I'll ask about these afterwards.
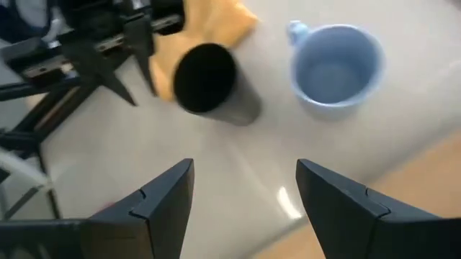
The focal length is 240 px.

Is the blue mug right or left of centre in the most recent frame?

right

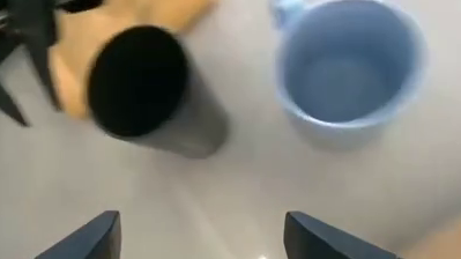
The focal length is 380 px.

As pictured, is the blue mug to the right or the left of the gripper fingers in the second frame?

right

